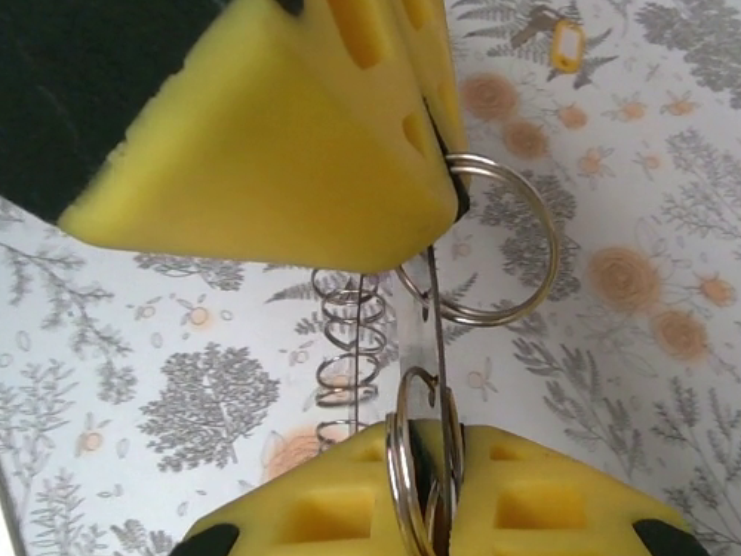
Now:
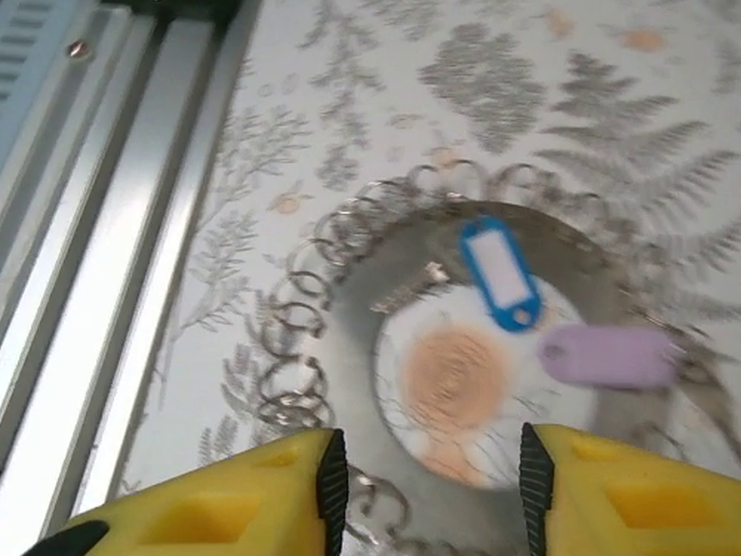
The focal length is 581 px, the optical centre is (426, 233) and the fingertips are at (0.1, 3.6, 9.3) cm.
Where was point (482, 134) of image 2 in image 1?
[217, 280]
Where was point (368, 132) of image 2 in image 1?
[123, 337]
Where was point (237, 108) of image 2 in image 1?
out of view
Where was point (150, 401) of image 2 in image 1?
out of view
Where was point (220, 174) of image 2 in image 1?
[9, 458]
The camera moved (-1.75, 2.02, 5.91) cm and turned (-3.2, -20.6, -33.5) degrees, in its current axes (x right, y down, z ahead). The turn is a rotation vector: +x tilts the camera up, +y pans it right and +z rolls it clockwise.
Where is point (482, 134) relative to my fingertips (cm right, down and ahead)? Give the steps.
Same point in image 1: (217, 280)
Lens distortion: small
Without the rotation = (217, 280) rotated by (3.2, 20.6, 33.5) degrees = (440, 189)
Shift in y = 189 - 134 = 55 px
Pixels from centre = 189 - 233 = -44 px
Depth = (focal length × move down - pixels from centre × move ahead) / shift = (581 × 2.02 - (-44) × 5.91) / 55 = (1173.62 - (-260.04)) / 55 = 1433.66 / 55 = 26.1 cm
Right of the camera = (x - centre x) × depth / focal length = (482 - 426) × 26.1 / 581 = 2.5 cm
Down from the camera = (y - centre y) × depth / focal length = (134 - 233) × 26.1 / 581 = -4.4 cm
Offset = (right, down, depth) - fingertips = (2.5, -4.4, 26.1) - (0.1, 3.6, 9.3) = (2.4, -8.0, 16.8) cm
Between the fingers? no
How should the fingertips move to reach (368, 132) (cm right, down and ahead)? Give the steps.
Same point in image 1: (123, 337)
Lens distortion: small
Without the rotation = (123, 337) rotated by (3.2, 20.6, 33.5) degrees = (348, 188)
Shift in y = 188 - 132 = 56 px
Pixels from centre = 188 - 233 = -45 px
Depth = (focal length × move down - pixels from centre × move ahead) / shift = (581 × 2.02 - (-45) × 5.91) / 56 = (1173.62 - (-265.95)) / 56 = 1439.57 / 56 = 25.7 cm
Right of the camera = (x - centre x) × depth / focal length = (368 - 426) × 25.7 / 581 = -2.6 cm
Down from the camera = (y - centre y) × depth / focal length = (132 - 233) × 25.7 / 581 = -4.5 cm
Offset = (right, down, depth) - fingertips = (-2.6, -4.5, 25.7) - (0.1, 3.6, 9.3) = (-2.7, -8.1, 16.4) cm
Between the fingers? no
